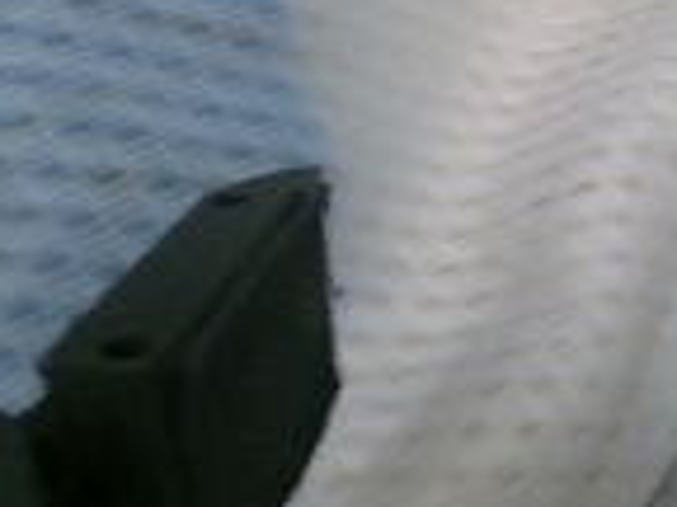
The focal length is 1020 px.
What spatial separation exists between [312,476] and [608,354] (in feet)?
0.156

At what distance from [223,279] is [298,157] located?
0.086m

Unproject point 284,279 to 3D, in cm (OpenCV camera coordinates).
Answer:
(-0.4, 0.2, 9.3)

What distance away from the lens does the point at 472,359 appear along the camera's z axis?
6.09 inches

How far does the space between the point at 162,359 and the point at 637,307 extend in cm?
10.1

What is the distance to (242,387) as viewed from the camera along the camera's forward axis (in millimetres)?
85

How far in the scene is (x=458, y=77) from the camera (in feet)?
0.575

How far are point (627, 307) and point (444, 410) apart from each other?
0.034 meters

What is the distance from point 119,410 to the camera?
0.249 ft

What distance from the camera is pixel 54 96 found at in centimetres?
17.1

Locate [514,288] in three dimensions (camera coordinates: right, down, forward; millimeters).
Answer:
(28, 6, 159)

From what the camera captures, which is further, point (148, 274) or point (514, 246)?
point (514, 246)

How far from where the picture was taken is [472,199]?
0.166m

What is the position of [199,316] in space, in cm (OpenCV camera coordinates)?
(-1.0, 0.5, 8.1)

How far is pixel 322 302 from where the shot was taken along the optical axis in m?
0.102

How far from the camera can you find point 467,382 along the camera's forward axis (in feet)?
0.503

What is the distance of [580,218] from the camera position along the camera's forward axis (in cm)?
16.4

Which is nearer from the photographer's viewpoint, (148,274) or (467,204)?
(148,274)

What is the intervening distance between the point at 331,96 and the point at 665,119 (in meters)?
0.057

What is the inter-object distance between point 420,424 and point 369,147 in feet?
0.153

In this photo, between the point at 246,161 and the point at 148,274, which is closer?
the point at 148,274
